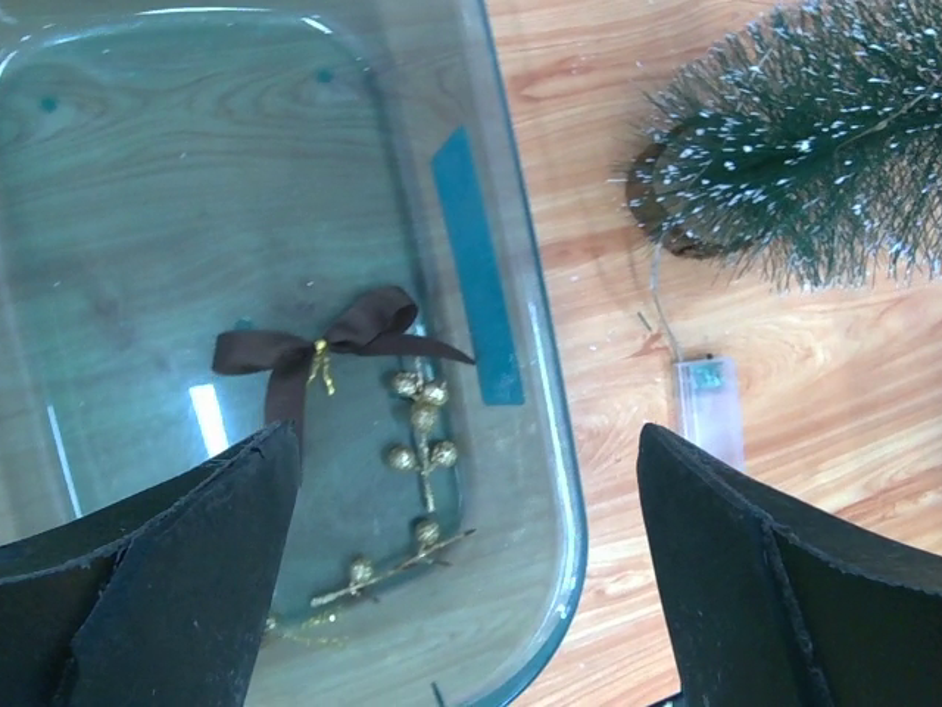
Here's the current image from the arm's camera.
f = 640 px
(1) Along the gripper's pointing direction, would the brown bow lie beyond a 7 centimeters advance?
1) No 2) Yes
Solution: 2)
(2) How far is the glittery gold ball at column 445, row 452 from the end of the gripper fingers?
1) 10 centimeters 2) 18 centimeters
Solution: 2)
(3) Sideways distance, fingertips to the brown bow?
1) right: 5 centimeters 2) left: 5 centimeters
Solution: 2)
